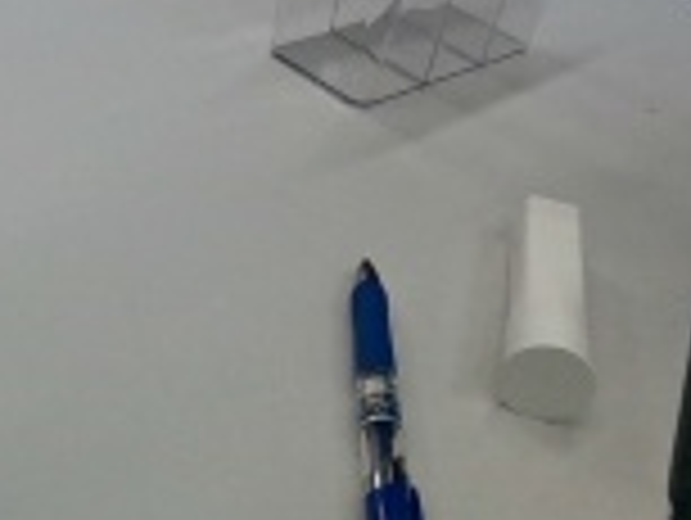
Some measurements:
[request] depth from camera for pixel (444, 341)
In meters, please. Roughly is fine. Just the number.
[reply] 0.31
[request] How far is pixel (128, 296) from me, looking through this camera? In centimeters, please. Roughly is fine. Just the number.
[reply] 29
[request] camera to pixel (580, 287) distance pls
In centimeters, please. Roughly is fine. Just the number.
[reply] 31
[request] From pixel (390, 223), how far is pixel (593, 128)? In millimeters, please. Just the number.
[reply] 138
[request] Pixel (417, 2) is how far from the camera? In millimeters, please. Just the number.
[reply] 411
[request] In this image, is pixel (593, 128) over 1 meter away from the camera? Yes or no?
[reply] no
